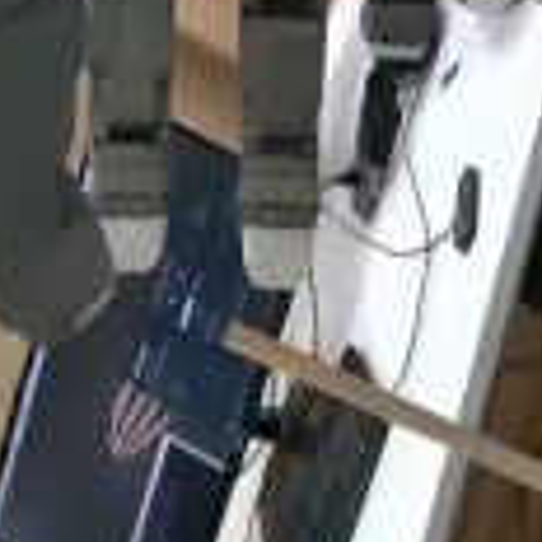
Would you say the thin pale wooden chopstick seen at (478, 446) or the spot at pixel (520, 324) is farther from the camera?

The spot at pixel (520, 324)

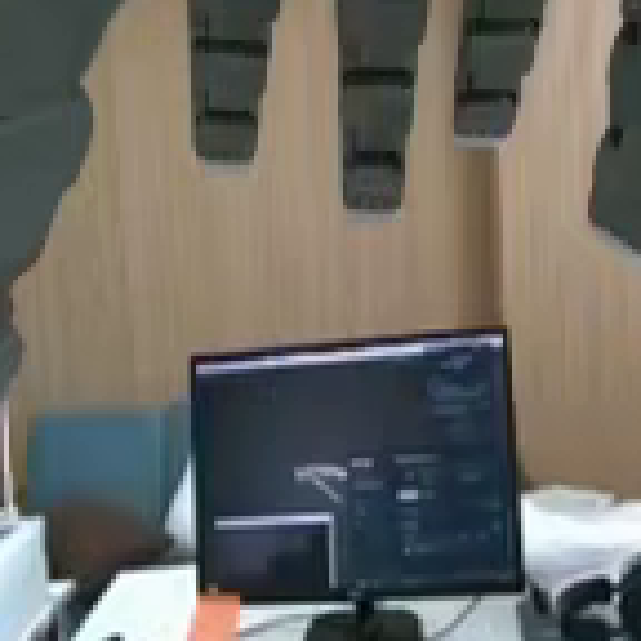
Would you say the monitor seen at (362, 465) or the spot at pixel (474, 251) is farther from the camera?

The spot at pixel (474, 251)

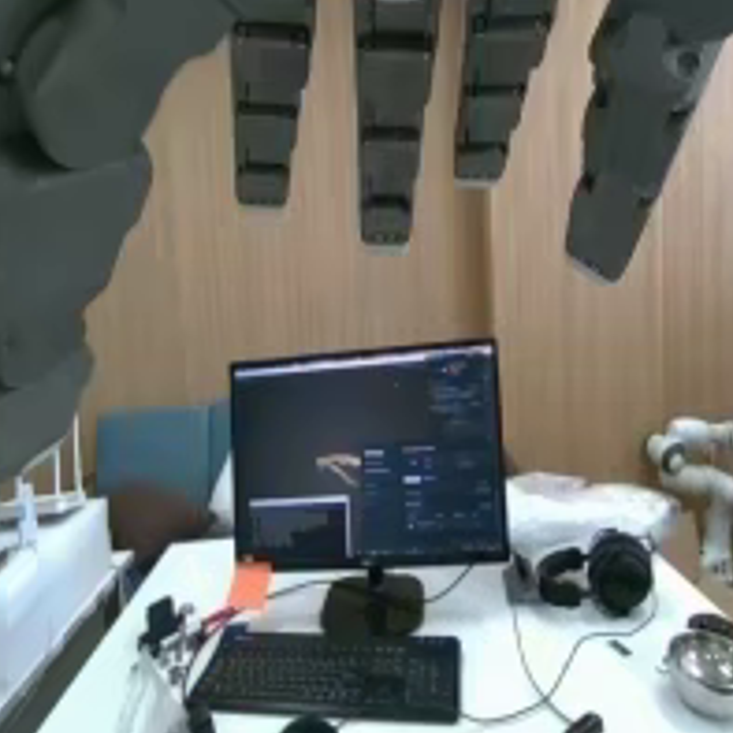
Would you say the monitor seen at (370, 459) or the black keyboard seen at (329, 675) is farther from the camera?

The monitor

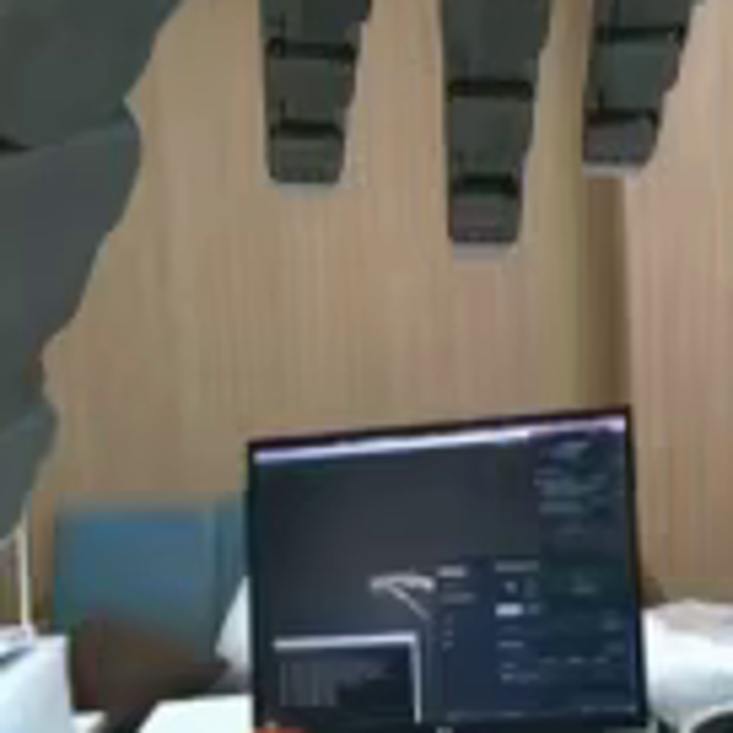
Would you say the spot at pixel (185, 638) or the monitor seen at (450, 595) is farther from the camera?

The spot at pixel (185, 638)

